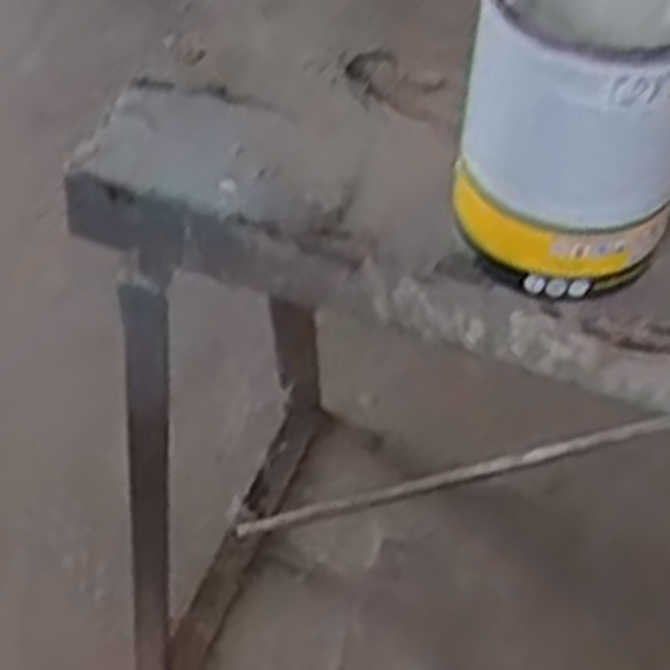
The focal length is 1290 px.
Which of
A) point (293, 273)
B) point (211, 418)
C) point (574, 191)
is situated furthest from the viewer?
point (211, 418)

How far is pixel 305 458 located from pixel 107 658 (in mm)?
259

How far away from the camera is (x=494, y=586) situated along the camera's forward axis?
973 mm

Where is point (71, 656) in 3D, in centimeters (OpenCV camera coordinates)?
(-18.9, 23.0, 90.2)

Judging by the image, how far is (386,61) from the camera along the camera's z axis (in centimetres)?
69.8

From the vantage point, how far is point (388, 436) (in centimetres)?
113.7

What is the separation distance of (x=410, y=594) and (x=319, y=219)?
44.1cm

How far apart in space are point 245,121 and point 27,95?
657 mm

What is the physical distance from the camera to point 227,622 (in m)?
0.981

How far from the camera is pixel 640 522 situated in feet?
3.349

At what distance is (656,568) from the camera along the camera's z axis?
41.60 inches

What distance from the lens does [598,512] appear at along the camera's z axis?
1039mm

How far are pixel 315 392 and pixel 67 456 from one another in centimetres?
23.0

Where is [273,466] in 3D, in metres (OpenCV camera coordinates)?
(-0.050, 0.107, 1.045)

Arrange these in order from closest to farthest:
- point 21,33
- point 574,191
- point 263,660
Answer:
point 574,191
point 263,660
point 21,33

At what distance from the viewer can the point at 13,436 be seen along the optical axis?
3.219 ft

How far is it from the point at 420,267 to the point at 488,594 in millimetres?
438

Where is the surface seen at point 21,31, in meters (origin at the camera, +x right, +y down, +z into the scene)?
(-0.343, -0.330, 1.435)

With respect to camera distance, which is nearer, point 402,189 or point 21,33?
point 402,189

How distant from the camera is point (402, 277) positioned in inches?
23.76

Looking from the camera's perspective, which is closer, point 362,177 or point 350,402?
point 362,177

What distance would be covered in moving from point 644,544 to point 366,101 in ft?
1.721
